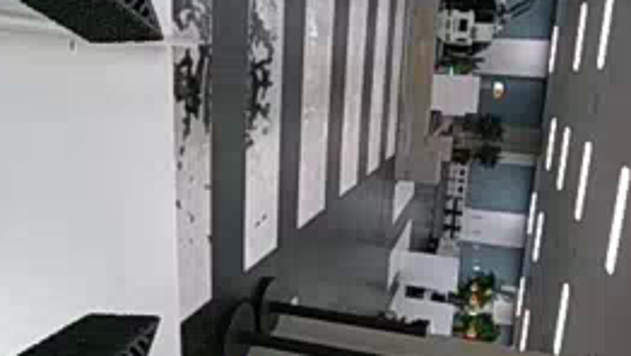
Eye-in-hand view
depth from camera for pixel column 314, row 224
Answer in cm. 363.8 cm
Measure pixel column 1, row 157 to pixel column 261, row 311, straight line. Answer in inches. 100.1 in
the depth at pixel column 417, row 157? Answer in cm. 666.6 cm
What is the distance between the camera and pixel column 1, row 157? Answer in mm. 384 mm
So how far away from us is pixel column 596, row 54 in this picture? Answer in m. 7.949 m
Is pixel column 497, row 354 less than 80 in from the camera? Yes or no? No
